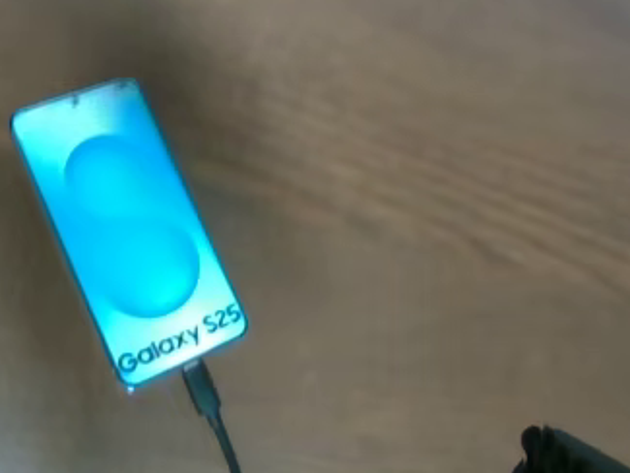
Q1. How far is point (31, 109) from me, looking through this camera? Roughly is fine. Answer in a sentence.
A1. The depth is 29 centimeters.

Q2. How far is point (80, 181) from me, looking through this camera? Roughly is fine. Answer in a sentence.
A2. The depth is 29 centimeters.

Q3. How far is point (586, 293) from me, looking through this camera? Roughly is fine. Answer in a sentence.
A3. The depth is 42 centimeters.

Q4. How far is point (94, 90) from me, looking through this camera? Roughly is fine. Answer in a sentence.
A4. The depth is 31 centimeters.

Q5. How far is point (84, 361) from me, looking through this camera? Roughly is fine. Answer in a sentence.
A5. The depth is 28 centimeters.

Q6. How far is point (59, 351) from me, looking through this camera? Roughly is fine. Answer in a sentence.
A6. The depth is 28 centimeters.

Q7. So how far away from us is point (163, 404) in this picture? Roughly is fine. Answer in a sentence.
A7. It's 29 centimeters away.

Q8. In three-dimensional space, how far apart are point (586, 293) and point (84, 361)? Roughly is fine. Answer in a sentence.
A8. It comes to 31 centimeters.

